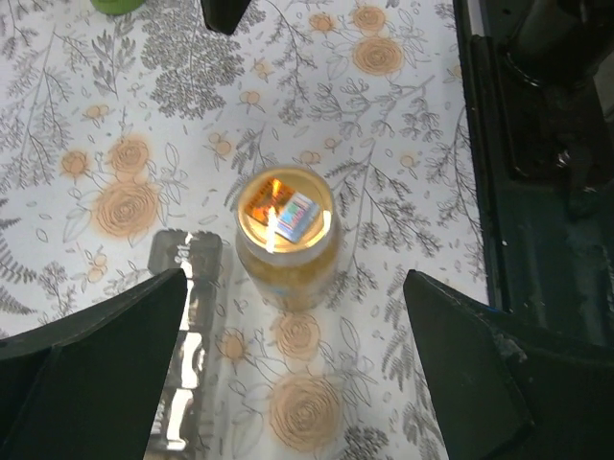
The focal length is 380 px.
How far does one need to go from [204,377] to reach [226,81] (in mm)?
212

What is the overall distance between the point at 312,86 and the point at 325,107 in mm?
22

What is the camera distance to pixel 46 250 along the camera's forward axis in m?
0.243

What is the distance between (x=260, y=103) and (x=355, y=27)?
0.348 ft

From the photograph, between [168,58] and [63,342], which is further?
[168,58]

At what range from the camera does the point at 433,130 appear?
268 millimetres

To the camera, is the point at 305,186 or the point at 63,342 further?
the point at 305,186

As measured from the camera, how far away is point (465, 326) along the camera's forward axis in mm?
96

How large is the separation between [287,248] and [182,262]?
9.7 cm

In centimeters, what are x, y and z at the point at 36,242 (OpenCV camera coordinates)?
(-17.3, 0.6, 24.5)

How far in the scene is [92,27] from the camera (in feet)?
1.020

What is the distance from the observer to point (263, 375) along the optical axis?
0.701ft

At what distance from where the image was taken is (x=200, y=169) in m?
0.261

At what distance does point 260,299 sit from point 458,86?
215 millimetres

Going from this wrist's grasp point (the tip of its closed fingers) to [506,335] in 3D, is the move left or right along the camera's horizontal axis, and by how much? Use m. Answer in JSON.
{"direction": "right", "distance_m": 0.047}

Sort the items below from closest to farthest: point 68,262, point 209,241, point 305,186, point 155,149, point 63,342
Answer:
point 63,342, point 305,186, point 209,241, point 68,262, point 155,149

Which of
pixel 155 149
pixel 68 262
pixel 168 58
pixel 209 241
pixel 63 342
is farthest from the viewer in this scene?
pixel 168 58

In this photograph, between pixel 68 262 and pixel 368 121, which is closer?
pixel 68 262

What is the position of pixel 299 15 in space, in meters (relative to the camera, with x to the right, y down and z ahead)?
(0.000, -0.181, 0.311)

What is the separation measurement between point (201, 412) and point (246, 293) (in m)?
0.070

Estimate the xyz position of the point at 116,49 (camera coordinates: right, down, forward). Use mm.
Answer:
(-148, -149, 302)

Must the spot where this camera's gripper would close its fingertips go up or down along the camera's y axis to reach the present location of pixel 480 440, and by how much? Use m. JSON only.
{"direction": "down", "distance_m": 0.032}

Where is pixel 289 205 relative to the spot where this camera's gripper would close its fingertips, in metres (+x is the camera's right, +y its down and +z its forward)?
(-0.003, -0.029, -0.005)

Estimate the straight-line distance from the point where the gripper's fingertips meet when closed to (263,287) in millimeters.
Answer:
30

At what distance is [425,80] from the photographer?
11.19 inches

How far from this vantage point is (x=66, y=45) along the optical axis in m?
0.304

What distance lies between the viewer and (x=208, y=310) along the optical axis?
20.7 cm
